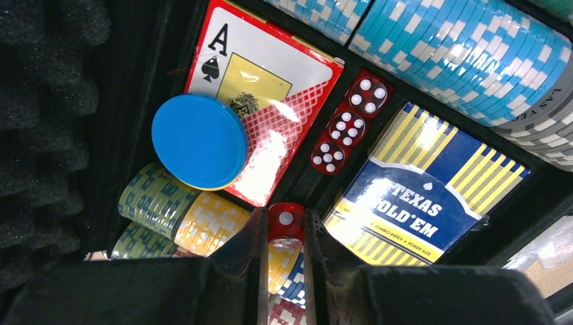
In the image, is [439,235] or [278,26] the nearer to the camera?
[278,26]

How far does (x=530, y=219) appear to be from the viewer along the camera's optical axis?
0.432 feet

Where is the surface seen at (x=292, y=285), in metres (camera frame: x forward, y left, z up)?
(0.167, -0.001, -0.067)

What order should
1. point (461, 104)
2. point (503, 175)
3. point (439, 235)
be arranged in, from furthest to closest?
point (439, 235), point (503, 175), point (461, 104)

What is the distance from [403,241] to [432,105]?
75 millimetres

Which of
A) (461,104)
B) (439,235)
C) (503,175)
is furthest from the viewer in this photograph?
(439,235)

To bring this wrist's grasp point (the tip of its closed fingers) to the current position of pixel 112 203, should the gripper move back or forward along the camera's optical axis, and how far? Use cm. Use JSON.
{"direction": "forward", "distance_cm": 2.2}

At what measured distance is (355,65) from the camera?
12.9 centimetres

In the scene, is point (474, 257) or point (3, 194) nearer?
point (3, 194)

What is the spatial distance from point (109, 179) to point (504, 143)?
20.1 centimetres

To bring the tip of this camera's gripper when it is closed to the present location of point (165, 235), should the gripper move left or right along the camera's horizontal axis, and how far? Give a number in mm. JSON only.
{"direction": "left", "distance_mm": 72}

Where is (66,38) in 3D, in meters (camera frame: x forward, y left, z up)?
(0.113, 0.088, 0.050)

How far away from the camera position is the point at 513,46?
9.7cm

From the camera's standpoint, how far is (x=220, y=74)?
5.47 inches

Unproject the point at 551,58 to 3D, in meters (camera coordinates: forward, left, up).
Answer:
(0.098, -0.087, 0.036)

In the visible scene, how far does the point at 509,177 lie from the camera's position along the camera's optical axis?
0.14 m

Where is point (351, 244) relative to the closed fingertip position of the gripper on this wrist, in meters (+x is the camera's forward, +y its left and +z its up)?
(0.021, -0.036, -0.019)

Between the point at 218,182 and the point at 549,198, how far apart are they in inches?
6.06

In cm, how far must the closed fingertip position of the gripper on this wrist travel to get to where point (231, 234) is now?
3.8

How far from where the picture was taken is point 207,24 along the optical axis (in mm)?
130

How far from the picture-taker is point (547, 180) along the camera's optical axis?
13.0cm

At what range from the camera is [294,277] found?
166 mm

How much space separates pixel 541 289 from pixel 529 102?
0.515 ft

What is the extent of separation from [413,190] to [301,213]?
0.06m

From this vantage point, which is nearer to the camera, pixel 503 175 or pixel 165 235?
pixel 503 175

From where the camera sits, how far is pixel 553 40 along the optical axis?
9.9cm

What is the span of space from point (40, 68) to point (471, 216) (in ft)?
0.65
